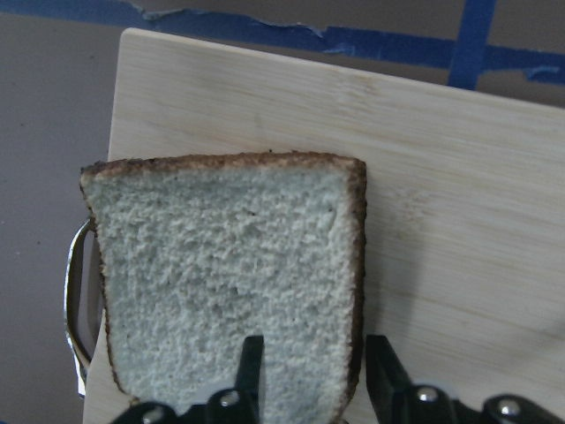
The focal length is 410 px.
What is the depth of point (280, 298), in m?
0.147
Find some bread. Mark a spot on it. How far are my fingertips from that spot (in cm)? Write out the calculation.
Where the fingertips would meet: pixel (315, 362), depth ≈ 16.0 cm
Bread: pixel (224, 249), depth ≈ 14.7 cm
Forward = object depth − fingertip depth = 14.7 − 16.0 = -1.3 cm
Right of the fingertips ≈ -3.4 cm
Down from the fingertips ≈ -4.5 cm
Total distance = √(forward² + right² + down²) = √((-1.3)² + (-3.4)² + (-4.5)²) = 5.8 cm
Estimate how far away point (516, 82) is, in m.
0.139
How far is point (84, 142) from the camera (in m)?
0.186
